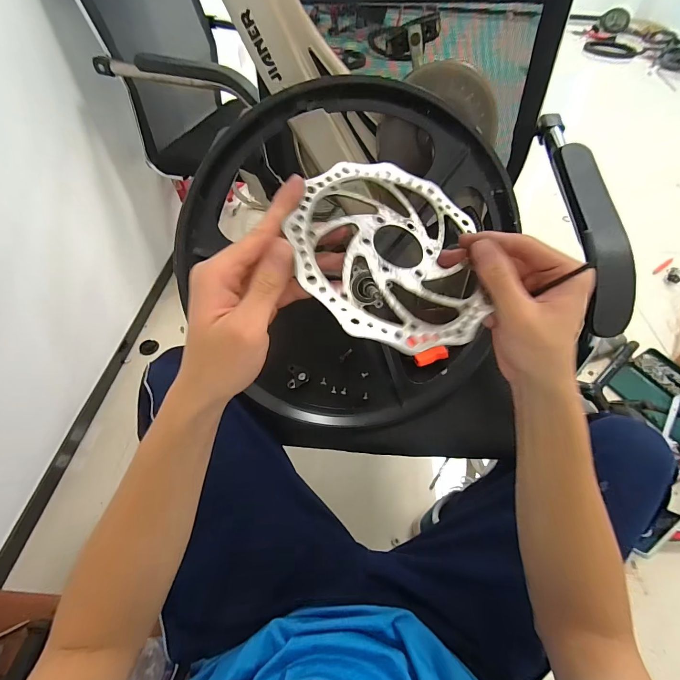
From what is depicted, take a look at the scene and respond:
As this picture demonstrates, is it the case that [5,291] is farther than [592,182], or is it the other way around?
[5,291]

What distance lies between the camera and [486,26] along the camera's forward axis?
505 millimetres

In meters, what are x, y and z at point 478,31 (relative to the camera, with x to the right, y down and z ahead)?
(0.208, -0.460, 0.512)

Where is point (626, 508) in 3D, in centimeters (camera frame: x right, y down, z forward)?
(33.5, 19.7, 40.1)

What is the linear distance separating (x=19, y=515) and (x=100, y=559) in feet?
2.376

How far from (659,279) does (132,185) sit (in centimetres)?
194.4

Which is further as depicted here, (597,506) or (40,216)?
(40,216)

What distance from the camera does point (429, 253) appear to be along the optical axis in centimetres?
24.6

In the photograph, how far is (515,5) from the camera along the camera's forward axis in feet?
1.562

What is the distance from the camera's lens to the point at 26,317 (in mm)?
733

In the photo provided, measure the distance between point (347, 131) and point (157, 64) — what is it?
0.596 meters

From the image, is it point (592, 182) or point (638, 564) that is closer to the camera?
point (592, 182)

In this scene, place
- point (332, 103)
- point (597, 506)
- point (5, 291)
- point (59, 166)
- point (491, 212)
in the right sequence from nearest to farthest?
point (597, 506) < point (332, 103) < point (491, 212) < point (5, 291) < point (59, 166)

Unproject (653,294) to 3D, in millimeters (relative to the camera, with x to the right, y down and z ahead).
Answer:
(1231, -178, 1347)

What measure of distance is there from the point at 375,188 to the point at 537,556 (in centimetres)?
33.3

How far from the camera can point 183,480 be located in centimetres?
25.0

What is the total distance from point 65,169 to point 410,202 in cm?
90.9

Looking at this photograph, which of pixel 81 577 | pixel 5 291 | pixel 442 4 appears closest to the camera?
pixel 81 577

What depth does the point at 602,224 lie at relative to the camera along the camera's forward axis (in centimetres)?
40.4

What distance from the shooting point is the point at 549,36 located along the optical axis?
478 mm

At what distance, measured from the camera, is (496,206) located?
423mm

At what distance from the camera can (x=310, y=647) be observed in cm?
34.8

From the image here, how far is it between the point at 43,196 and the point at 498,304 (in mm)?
928
